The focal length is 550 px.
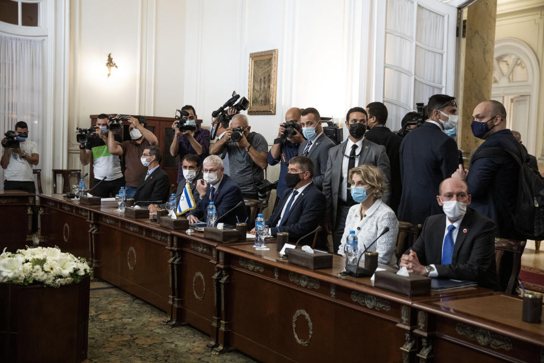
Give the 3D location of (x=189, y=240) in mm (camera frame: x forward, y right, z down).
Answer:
(3994, -601, 432)

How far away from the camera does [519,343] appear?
1.97 meters

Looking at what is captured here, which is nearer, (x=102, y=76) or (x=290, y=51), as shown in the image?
(x=290, y=51)

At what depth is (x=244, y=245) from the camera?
3.68 m

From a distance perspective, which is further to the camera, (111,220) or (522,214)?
(111,220)

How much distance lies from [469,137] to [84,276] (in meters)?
6.02

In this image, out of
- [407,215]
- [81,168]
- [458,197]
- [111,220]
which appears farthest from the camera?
[81,168]

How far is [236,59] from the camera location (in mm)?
8094

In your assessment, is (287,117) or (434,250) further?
(287,117)

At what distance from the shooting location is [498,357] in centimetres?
204

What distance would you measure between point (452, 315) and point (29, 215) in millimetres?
5613

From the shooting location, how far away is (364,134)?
4.21 meters

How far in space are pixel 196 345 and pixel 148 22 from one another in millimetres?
6561

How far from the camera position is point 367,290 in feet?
8.24

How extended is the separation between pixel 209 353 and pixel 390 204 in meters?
1.93

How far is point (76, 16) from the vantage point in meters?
8.24

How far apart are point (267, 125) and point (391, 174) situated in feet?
10.2

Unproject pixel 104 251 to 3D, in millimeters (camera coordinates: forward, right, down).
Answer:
(5258, -1607, 672)

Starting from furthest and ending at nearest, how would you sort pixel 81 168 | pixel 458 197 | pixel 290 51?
pixel 81 168
pixel 290 51
pixel 458 197

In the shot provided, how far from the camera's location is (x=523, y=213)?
10.8 ft

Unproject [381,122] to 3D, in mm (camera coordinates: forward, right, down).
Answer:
(4648, 926, -502)

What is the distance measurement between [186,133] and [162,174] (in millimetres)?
510

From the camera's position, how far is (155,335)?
3.83 m
